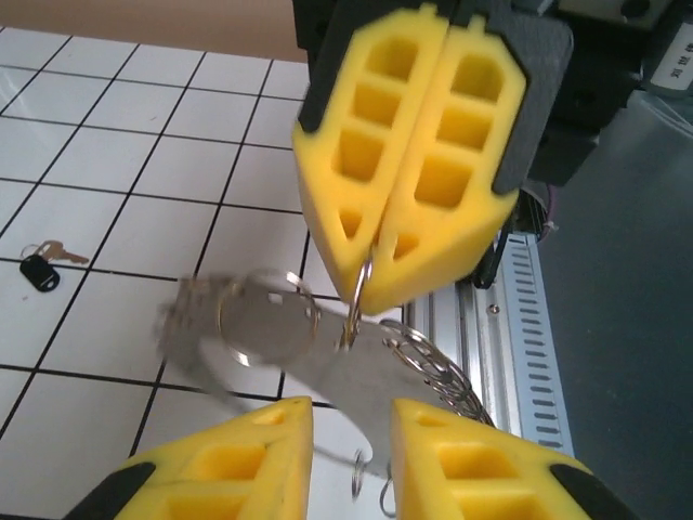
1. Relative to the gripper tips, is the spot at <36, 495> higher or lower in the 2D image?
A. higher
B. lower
B.
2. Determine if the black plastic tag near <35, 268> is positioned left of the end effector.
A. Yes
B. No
A.
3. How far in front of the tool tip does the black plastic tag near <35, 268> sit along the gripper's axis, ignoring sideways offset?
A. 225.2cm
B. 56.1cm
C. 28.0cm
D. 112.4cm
C.
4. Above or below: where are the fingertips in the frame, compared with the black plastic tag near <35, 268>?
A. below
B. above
A.
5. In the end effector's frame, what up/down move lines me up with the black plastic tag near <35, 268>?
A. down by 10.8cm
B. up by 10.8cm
A.
